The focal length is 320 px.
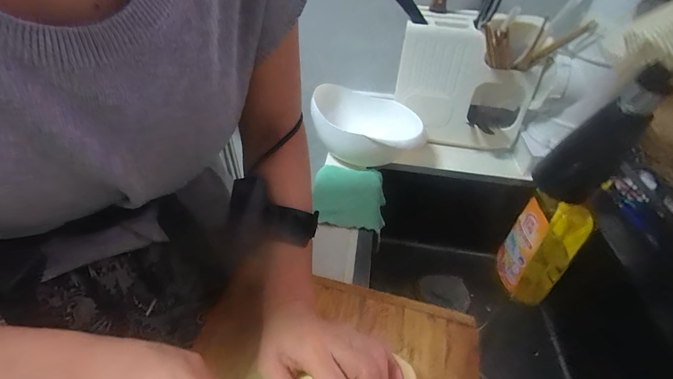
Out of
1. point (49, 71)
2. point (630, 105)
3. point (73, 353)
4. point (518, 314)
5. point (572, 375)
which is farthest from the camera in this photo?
point (518, 314)

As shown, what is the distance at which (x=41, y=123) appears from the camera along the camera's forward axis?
167mm

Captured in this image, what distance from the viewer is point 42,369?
0.592ft

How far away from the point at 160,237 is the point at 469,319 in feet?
1.09

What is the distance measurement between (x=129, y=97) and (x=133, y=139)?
1.04 inches

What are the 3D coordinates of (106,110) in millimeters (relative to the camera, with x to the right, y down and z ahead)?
(-131, -45, 185)

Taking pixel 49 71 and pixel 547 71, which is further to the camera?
pixel 547 71

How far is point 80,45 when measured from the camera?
163mm

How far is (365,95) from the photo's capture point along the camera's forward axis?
24.01 inches

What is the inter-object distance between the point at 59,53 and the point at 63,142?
4.7 centimetres

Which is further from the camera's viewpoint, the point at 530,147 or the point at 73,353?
the point at 530,147

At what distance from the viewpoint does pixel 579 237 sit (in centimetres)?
52.1

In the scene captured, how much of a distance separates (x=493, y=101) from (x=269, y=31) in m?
0.54

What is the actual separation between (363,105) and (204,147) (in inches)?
16.11

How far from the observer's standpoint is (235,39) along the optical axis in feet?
0.77

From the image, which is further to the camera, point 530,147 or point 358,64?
point 358,64

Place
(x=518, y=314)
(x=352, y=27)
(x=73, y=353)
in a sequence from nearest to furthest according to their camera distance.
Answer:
1. (x=73, y=353)
2. (x=518, y=314)
3. (x=352, y=27)

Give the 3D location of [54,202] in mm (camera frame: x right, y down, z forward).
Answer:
(-173, 8, 198)

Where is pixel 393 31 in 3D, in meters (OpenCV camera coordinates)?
(0.108, -0.299, 0.610)

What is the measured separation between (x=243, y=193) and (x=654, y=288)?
21.73 inches

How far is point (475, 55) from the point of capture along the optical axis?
1.865 ft

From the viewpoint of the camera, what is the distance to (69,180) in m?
0.19

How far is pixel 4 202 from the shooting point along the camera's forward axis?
18.0 centimetres
